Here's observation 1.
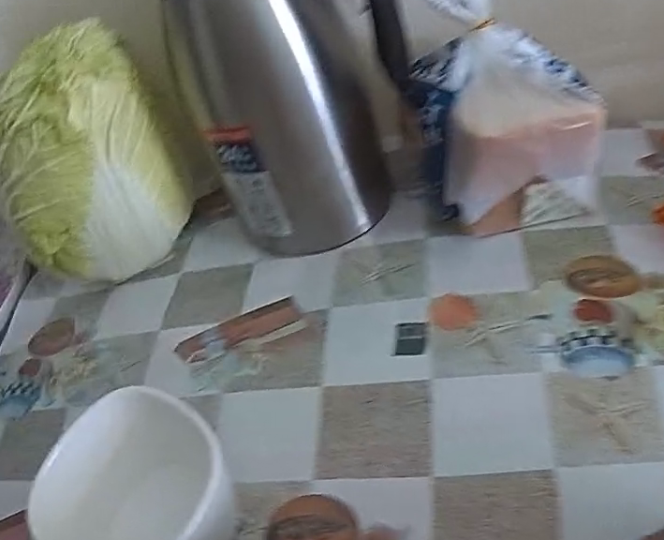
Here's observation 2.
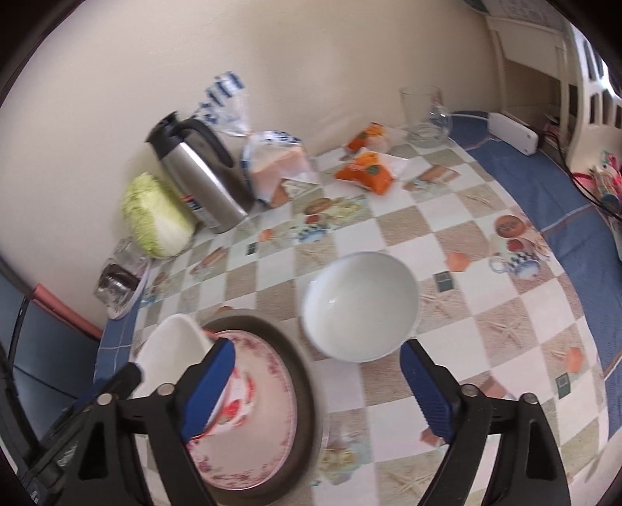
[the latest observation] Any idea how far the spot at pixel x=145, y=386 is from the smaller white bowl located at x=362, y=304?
approx. 24.9 centimetres
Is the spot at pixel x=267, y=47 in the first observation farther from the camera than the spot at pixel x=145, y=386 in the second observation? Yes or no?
yes
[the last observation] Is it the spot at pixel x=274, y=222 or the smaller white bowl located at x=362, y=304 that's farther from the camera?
the spot at pixel x=274, y=222
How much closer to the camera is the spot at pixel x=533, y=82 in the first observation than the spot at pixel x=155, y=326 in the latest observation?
8.3 centimetres
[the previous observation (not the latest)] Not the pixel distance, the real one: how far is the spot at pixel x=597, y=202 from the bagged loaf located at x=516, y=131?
approx. 11.8 centimetres
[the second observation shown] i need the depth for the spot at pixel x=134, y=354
approx. 40.2 centimetres
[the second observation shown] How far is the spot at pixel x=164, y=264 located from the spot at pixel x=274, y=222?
approx. 34.5 centimetres
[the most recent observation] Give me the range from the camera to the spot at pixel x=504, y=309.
approx. 19.4 centimetres
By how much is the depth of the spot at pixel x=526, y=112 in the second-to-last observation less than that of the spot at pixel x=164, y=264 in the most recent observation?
20.6 centimetres
